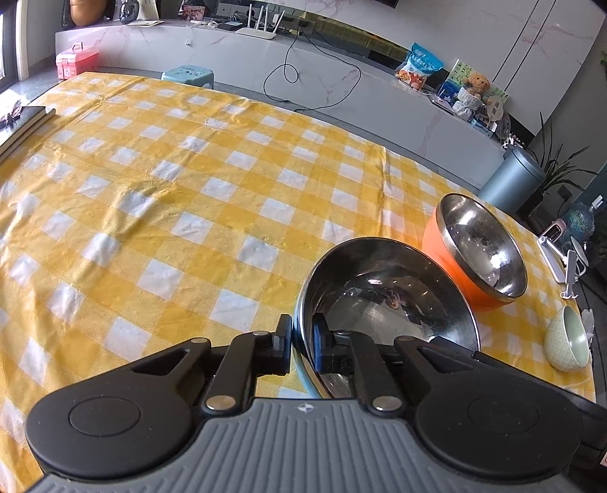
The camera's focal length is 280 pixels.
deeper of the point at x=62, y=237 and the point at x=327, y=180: The point at x=327, y=180
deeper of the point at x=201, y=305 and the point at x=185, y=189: The point at x=185, y=189
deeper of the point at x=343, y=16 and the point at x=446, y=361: The point at x=343, y=16
